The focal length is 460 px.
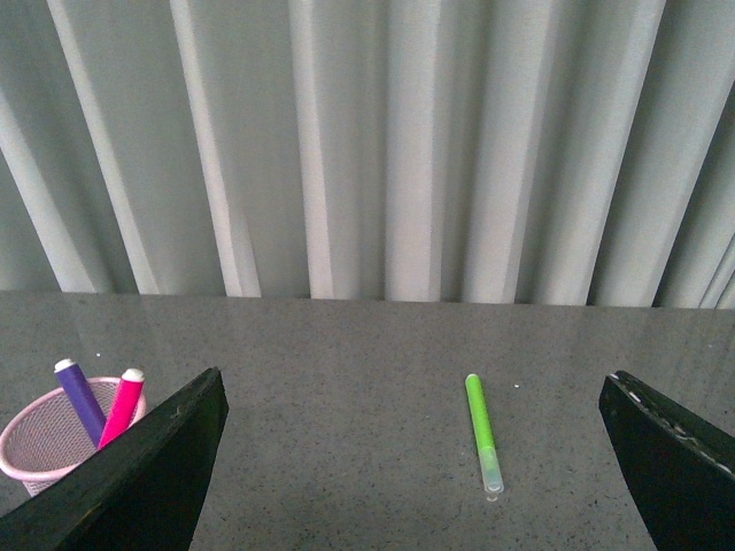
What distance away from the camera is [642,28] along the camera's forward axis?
450mm

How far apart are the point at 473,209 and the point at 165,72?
0.417m

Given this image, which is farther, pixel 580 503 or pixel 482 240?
pixel 482 240

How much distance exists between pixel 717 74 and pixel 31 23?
0.751 m

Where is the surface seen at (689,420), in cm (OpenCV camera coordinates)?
(5.6, 2.5, 7.9)

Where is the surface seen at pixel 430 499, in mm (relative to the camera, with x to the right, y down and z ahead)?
(50, 178, 370)

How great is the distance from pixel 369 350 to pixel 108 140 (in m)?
0.395

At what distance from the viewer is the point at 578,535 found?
34.2 centimetres

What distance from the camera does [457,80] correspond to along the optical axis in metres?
0.532

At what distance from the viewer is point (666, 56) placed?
1.602 feet

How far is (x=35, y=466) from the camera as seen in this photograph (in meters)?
0.320

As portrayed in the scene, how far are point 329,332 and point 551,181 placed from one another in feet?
1.147

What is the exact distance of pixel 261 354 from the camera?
0.540 meters

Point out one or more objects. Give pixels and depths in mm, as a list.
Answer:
- cup [47, 443]: 337 mm
- purple pen [79, 398]: 338 mm
- pink pen [118, 403]: 322 mm

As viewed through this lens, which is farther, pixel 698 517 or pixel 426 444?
pixel 426 444

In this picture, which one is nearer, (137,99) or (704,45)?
(704,45)

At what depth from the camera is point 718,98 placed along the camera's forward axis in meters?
0.473

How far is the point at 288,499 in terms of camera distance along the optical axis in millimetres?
372
